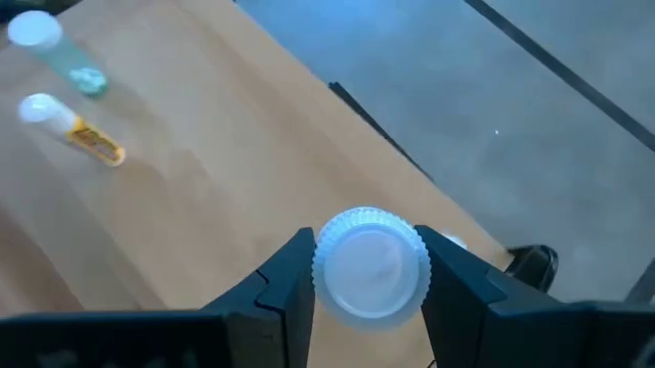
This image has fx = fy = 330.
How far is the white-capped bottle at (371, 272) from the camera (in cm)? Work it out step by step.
Real span ~ 3.2 cm
Endpoints: (371, 208), (371, 328)
Span in the image = 328 - 208 = 120 px
Distance = focal length * real span / span in the image = 330 * 3.2 / 120 = 8.8 cm
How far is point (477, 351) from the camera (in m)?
0.064
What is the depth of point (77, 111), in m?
0.254
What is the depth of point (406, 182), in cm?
26.3
